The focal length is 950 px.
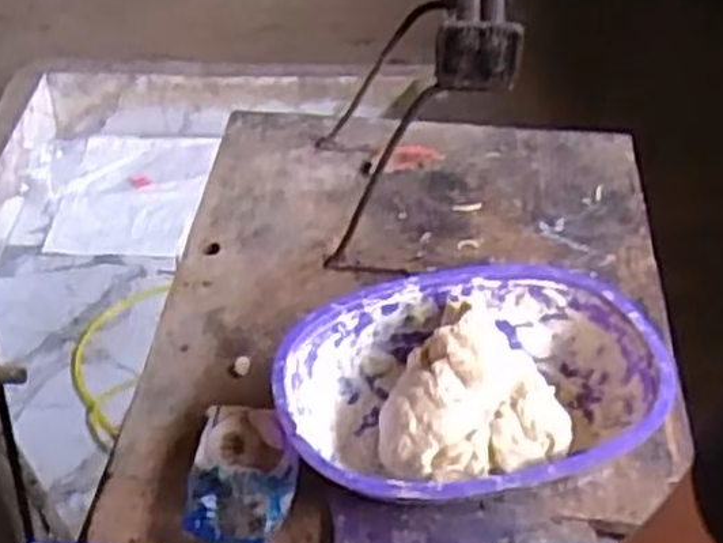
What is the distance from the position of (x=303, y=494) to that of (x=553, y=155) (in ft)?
1.760

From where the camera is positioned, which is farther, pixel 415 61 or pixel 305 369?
pixel 415 61

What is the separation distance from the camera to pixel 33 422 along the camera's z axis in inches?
75.68

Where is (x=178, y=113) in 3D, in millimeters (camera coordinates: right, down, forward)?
(-485, -418, 2489)

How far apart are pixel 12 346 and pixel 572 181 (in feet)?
4.531

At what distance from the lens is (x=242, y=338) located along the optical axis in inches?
34.70

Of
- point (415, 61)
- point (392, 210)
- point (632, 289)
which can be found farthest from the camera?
point (415, 61)

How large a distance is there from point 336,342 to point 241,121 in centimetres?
42.9

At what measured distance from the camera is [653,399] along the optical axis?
2.465 ft

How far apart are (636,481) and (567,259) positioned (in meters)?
0.265

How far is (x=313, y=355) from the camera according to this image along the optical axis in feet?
2.637

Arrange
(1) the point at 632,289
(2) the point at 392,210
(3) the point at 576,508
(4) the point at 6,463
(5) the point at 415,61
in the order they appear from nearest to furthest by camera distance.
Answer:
(3) the point at 576,508, (1) the point at 632,289, (2) the point at 392,210, (4) the point at 6,463, (5) the point at 415,61

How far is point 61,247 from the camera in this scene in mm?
2283

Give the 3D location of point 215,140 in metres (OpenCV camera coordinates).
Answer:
(-0.386, -0.346, 2.490)

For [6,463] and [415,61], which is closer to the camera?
[6,463]

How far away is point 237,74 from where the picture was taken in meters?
2.390

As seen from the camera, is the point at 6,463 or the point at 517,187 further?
the point at 6,463

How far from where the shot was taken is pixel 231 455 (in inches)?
29.10

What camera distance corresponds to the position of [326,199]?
102.8cm

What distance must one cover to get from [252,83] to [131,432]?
1764 mm

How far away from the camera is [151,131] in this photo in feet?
8.303

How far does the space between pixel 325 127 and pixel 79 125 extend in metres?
1.567

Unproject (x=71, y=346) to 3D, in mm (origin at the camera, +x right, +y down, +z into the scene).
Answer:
(-636, 164, 2051)
